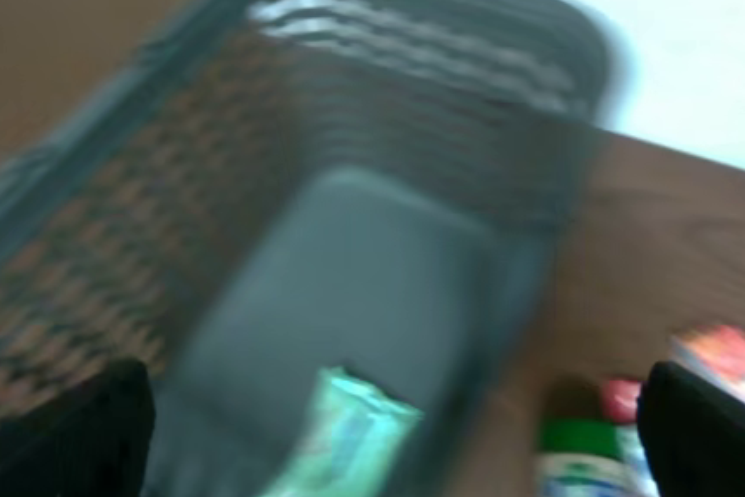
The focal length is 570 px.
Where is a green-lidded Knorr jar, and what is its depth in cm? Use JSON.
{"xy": [582, 471], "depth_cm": 41.1}
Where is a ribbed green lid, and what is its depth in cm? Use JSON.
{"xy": [573, 437], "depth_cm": 43.2}
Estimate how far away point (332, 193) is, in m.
0.601
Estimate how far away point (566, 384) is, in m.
0.510
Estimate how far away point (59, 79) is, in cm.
54.6
